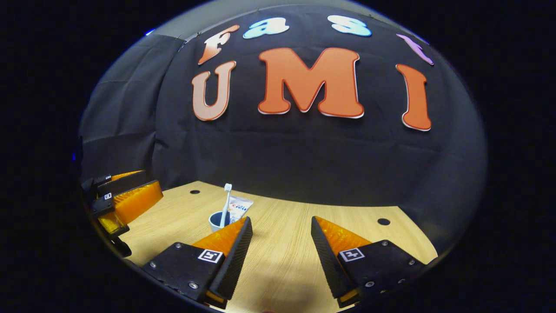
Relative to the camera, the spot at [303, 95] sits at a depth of 38.5cm.
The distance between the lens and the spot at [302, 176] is 50.0cm.
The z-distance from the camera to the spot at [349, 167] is 42.7cm.
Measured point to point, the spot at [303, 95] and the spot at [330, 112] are 10.3cm apart.
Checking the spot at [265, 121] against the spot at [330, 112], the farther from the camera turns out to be the spot at [265, 121].
